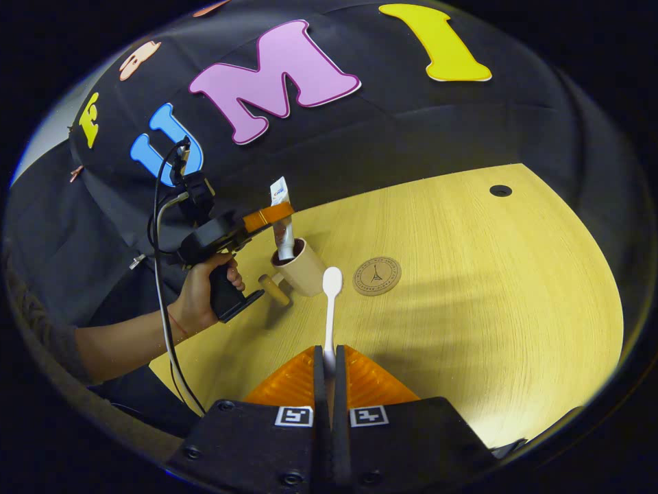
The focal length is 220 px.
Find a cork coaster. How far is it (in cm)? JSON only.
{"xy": [378, 273], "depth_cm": 38.6}
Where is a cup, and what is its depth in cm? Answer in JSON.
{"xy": [302, 269], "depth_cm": 38.3}
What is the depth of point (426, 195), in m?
0.488
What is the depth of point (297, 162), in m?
0.564
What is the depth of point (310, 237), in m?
0.601
